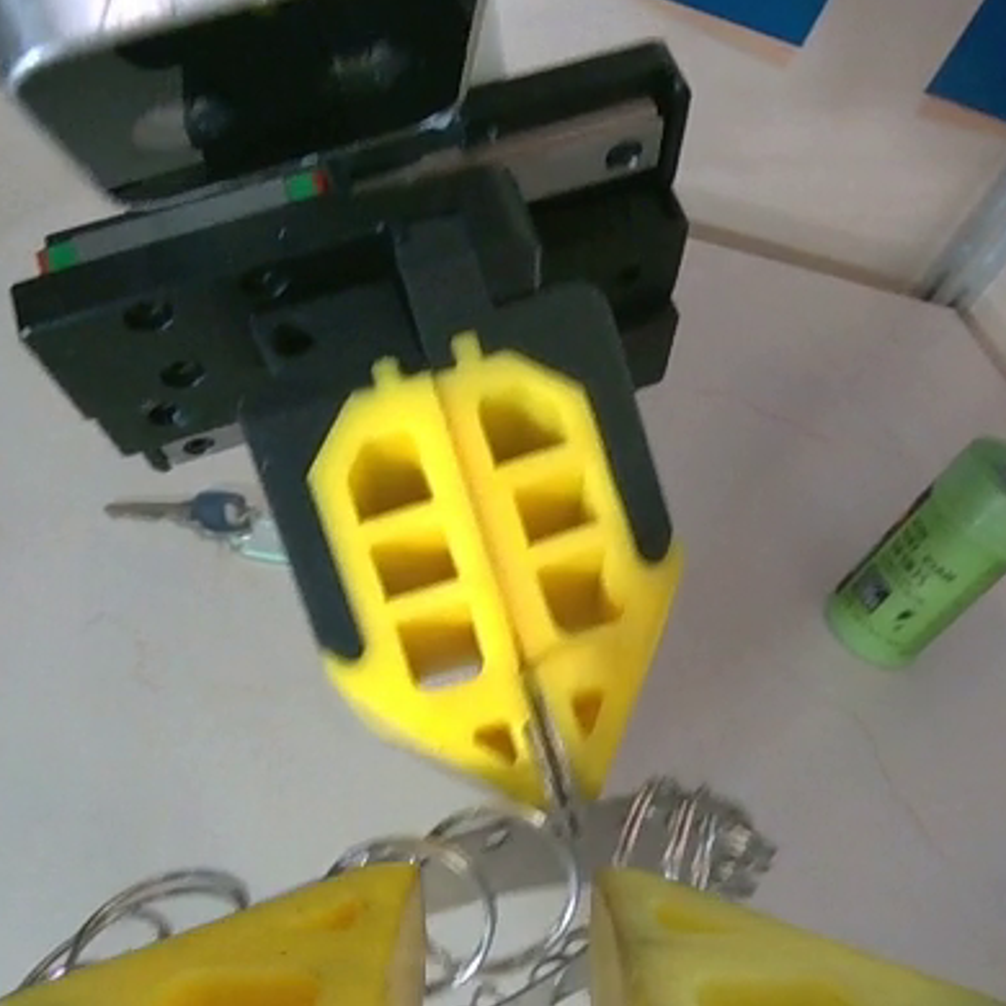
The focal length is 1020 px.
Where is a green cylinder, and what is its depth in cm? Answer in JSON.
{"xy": [994, 506], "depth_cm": 41.1}
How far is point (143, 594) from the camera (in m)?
0.359
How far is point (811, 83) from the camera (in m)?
0.705
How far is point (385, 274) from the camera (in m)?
0.144
